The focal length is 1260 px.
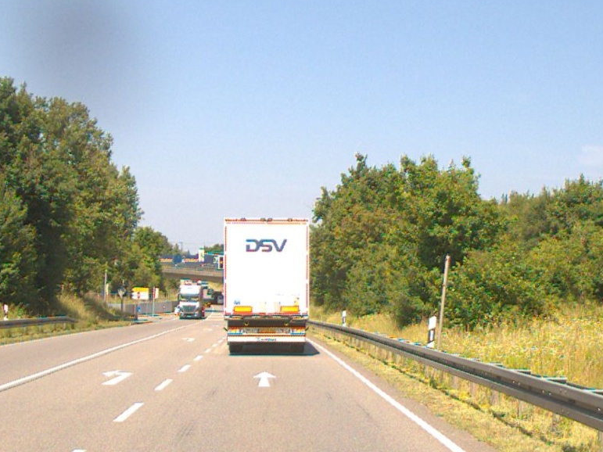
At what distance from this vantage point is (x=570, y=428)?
14.1m

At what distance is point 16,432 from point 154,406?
4.04 metres

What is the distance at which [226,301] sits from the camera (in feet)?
122

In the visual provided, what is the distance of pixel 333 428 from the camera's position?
1518cm

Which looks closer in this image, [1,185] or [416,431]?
[416,431]

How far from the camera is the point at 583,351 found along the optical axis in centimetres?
2234

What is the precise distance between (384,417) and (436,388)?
5.30 metres

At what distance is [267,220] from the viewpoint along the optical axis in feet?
122

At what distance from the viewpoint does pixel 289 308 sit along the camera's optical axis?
3719cm

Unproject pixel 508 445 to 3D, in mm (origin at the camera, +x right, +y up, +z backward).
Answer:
(2150, -2172, -12999)

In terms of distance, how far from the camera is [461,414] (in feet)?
55.6

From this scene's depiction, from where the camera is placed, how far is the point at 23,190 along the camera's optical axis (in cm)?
7385

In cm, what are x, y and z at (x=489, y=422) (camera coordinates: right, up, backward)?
(234, -235, -1568)

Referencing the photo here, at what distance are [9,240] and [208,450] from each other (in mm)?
56783

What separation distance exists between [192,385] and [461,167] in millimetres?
35126

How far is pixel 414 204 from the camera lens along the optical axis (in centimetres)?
5366

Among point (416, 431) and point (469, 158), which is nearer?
point (416, 431)

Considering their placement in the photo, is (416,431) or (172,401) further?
(172,401)

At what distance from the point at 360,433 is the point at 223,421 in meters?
2.24

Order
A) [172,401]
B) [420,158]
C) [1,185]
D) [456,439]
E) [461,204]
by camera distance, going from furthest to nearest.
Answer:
1. [1,185]
2. [420,158]
3. [461,204]
4. [172,401]
5. [456,439]

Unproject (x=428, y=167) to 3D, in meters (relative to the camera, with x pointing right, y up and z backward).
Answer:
(5.68, 2.47, -56.48)

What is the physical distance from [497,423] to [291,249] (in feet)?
72.1

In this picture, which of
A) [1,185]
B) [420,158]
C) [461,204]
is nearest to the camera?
[461,204]
